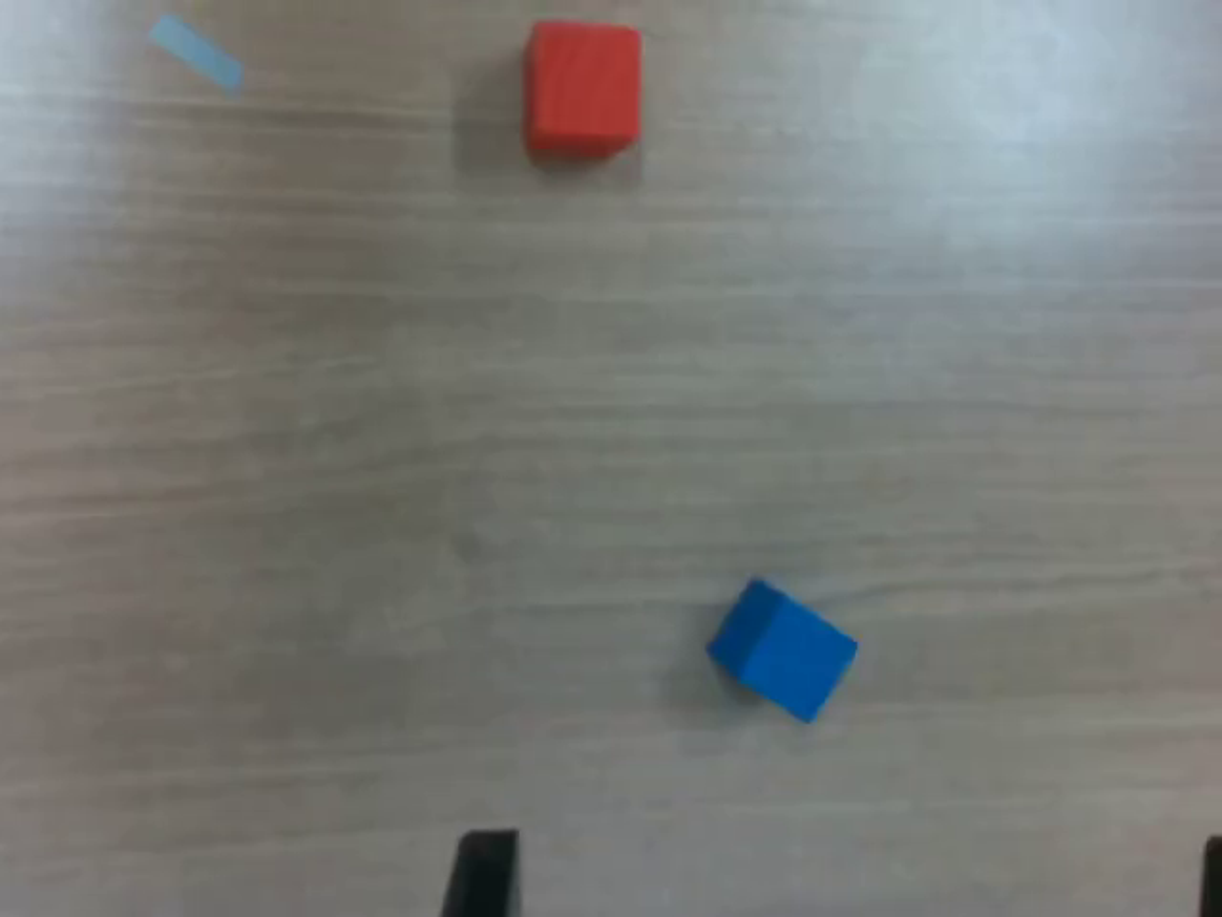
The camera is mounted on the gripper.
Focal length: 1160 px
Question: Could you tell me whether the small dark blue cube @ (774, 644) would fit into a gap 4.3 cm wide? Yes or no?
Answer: Yes

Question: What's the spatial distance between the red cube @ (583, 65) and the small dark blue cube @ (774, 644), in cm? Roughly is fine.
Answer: 15 cm

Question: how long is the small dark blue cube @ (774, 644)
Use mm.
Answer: 35 mm

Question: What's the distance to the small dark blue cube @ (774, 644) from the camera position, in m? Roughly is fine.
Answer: 0.30 m

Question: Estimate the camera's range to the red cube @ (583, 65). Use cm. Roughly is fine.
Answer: 28 cm

